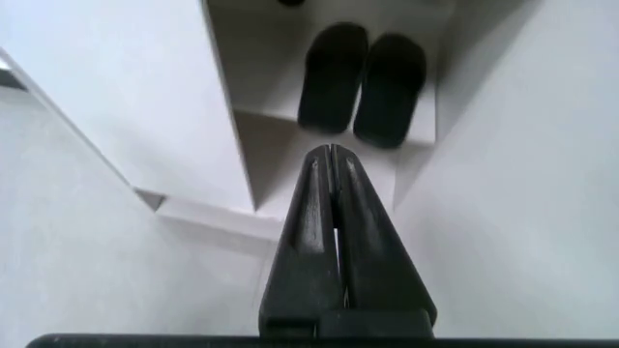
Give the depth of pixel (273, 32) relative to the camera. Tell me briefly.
53.8 cm from the camera.
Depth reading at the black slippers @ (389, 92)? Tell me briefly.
44.7 cm.
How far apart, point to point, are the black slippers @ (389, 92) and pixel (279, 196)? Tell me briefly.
approx 31.9 cm
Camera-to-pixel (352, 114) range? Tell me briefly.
46.5 cm from the camera.
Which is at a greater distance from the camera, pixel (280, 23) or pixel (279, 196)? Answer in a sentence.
Pixel (279, 196) is further away.
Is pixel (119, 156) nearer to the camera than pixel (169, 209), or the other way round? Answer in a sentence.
It looks like pixel (119, 156) is nearer.
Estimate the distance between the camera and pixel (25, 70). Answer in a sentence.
I'd say 43.6 cm.
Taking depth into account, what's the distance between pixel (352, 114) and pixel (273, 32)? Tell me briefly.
About 21.1 cm apart.
